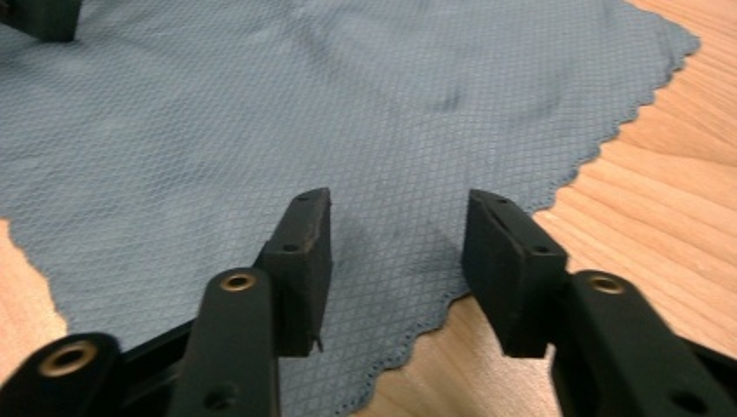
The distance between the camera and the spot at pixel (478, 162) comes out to 128 millimeters.
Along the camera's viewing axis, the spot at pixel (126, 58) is 155 millimeters out.
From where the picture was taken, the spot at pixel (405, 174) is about 126 millimeters away.
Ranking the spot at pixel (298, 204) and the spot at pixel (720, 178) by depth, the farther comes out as the spot at pixel (720, 178).
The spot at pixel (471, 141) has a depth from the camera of 133 millimeters.
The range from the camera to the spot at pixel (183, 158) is 128 millimeters.
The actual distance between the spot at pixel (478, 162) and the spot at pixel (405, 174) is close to 26 millimeters.
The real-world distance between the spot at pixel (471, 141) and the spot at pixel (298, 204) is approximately 73 millimeters.
